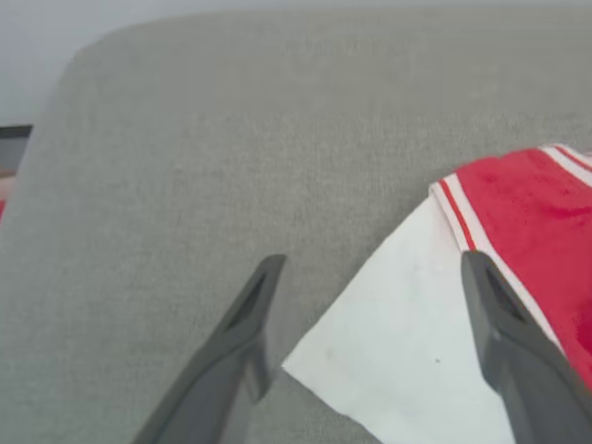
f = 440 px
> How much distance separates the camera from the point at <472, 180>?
9.0 in
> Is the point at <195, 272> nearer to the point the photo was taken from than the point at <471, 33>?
yes
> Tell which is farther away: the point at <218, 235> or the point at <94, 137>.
the point at <94, 137>
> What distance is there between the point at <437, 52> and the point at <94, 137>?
10.4 in
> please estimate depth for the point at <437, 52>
12.5 in
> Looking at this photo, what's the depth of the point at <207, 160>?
12.3 in
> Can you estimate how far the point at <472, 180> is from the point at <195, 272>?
6.7 in
